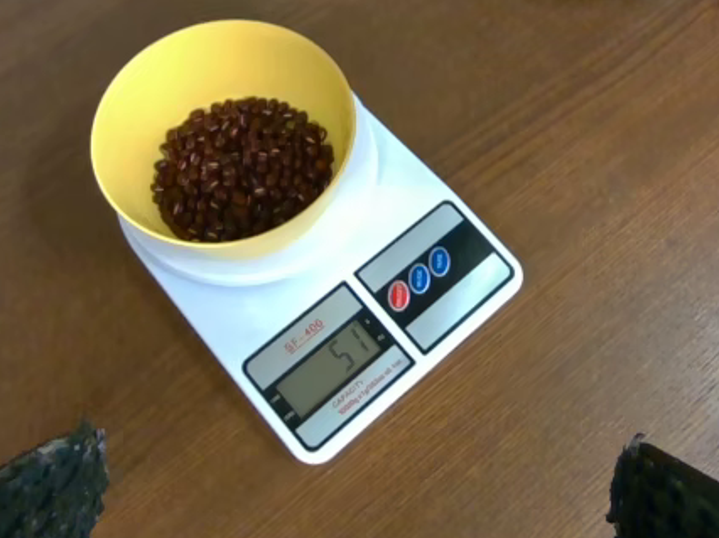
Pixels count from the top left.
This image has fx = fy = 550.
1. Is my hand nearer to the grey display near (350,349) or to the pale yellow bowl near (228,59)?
grey display
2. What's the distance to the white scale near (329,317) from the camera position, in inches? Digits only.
11.0
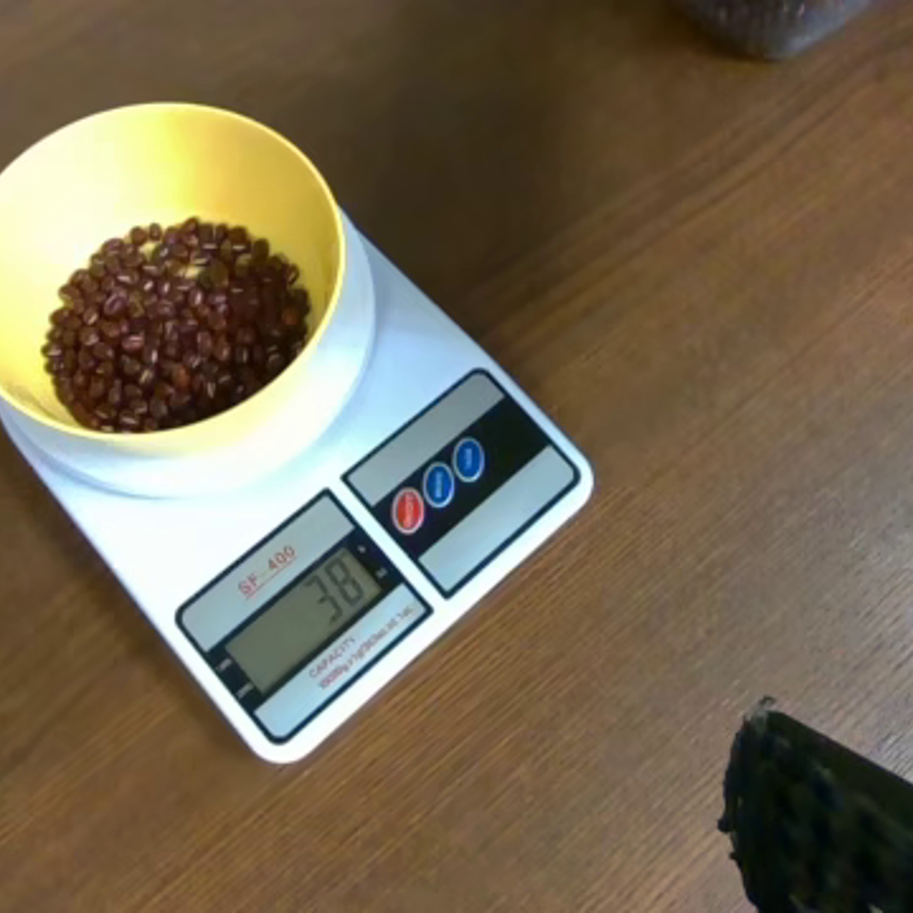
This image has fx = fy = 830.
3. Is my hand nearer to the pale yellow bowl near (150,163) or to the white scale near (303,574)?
white scale
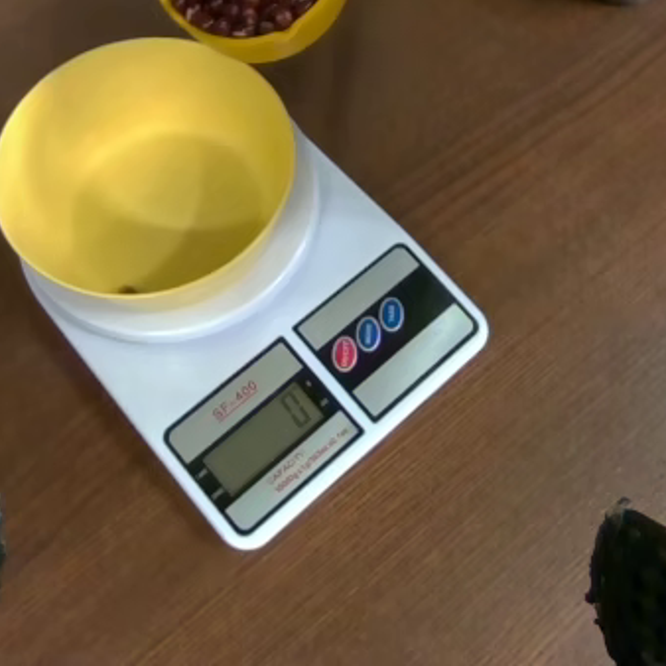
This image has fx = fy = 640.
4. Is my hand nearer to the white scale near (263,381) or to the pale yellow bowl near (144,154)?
white scale
